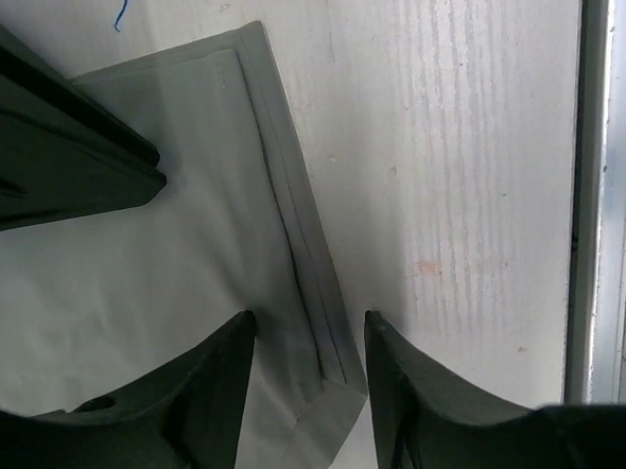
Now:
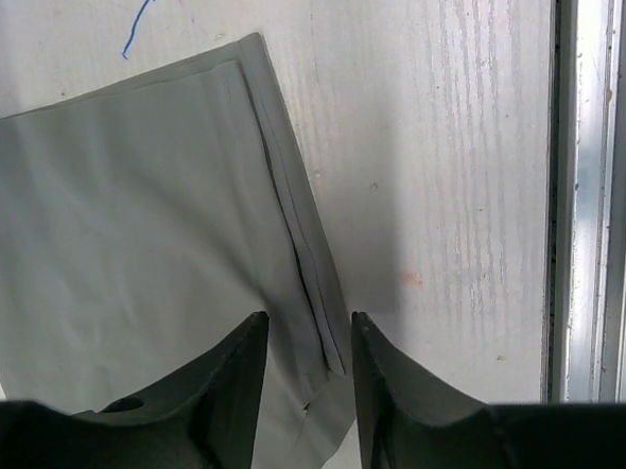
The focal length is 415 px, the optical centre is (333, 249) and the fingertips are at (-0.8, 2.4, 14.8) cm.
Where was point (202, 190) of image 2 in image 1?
[190, 187]
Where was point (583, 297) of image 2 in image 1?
[608, 284]
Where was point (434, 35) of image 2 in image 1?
[458, 8]
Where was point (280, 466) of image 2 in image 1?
out of view
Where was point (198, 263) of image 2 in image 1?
[182, 265]
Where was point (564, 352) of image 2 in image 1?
[588, 342]
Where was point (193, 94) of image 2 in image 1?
[185, 83]
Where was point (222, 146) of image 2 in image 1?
[215, 141]
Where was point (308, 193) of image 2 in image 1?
[307, 189]
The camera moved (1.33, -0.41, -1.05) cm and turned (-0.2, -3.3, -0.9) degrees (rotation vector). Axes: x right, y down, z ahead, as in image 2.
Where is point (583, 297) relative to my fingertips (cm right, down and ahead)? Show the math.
Same point in image 1: (608, 284)
Lens distortion: small
Without the rotation = (608, 284) rotated by (0.2, 3.3, 0.9) degrees = (643, 289)
Parallax in x = 643 − 583 = 60 px
Pixels from centre = 643 − 333 = 310 px
Depth = (focal length × move right − pixels from centre × move ahead) / parallax = (415 × 1.33 − 310 × (-1.05)) / 60 = (551.95 − (-325.5)) / 60 = 877.45 / 60 = 14.6 cm
Right of the camera = (x − centre x) × depth / focal length = (583 − 333) × 14.6 / 415 = 8.8 cm
Down from the camera = (y − centre y) × depth / focal length = (297 − 249) × 14.6 / 415 = 1.7 cm
Offset = (right, down, depth) − fingertips = (8.8, 1.7, 14.6) − (-0.8, 2.4, 14.8) = (9.6, -0.7, -0.2) cm
Between the fingers? no
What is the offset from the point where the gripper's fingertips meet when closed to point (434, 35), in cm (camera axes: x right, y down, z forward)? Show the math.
Same point in image 1: (458, 8)
Lens distortion: small
Without the rotation = (458, 8) rotated by (0.2, 3.3, 0.9) degrees = (489, 4)
Parallax in x = 489 − 434 = 55 px
Pixels from centre = 489 − 333 = 156 px
Depth = (focal length × move right − pixels from centre × move ahead) / parallax = (415 × 1.33 − 156 × (-1.05)) / 55 = (551.95 − (-163.8)) / 55 = 715.75 / 55 = 13.0 cm
Right of the camera = (x − centre x) × depth / focal length = (434 − 333) × 13.0 / 415 = 3.2 cm
Down from the camera = (y − centre y) × depth / focal length = (35 − 249) × 13.0 / 415 = -6.7 cm
Offset = (right, down, depth) − fingertips = (3.2, -6.7, 13.0) − (-0.8, 2.4, 14.8) = (4.0, -9.1, -1.8) cm
Between the fingers? no
